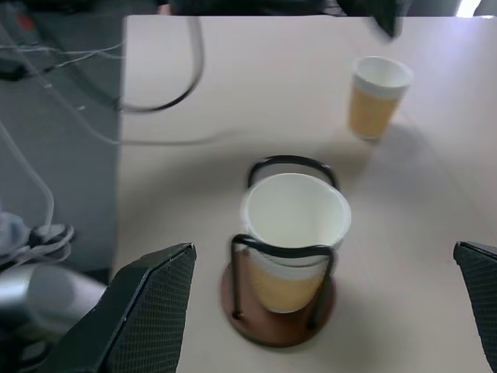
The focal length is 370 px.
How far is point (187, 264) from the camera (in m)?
0.098
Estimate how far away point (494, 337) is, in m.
0.085
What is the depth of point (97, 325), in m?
0.063
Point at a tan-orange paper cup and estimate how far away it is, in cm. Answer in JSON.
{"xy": [381, 80], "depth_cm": 46.7}
